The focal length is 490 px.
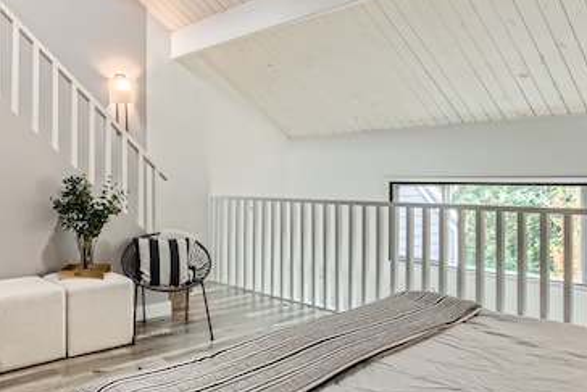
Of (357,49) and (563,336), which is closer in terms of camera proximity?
(563,336)

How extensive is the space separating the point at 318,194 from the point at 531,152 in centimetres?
219

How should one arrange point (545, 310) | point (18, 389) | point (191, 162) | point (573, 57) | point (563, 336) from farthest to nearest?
point (191, 162) > point (573, 57) > point (545, 310) > point (18, 389) > point (563, 336)

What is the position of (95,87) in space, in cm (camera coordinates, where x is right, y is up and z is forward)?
(-179, 97, 418)

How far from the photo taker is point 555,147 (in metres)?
4.28

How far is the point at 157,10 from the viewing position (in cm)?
451

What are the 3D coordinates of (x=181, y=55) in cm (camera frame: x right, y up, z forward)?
(-111, 138, 466)

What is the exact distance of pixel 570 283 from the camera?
2.88 m

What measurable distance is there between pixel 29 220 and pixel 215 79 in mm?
2691

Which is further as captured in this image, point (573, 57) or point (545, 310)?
point (573, 57)

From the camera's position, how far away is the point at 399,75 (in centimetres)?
430

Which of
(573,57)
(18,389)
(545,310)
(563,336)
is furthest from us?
(573,57)

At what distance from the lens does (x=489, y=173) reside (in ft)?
15.1

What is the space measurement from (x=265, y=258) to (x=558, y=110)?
8.77ft

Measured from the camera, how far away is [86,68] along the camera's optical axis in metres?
4.11

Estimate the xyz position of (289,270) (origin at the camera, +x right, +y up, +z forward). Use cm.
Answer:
(-6, -64, 433)

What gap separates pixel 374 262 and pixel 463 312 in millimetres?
1739

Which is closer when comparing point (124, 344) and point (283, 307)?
point (124, 344)

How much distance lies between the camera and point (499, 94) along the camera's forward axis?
164 inches

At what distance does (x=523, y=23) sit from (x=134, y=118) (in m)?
3.22

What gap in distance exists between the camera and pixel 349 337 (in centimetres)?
164

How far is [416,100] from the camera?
4.57 meters

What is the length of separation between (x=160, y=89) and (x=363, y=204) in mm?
2343
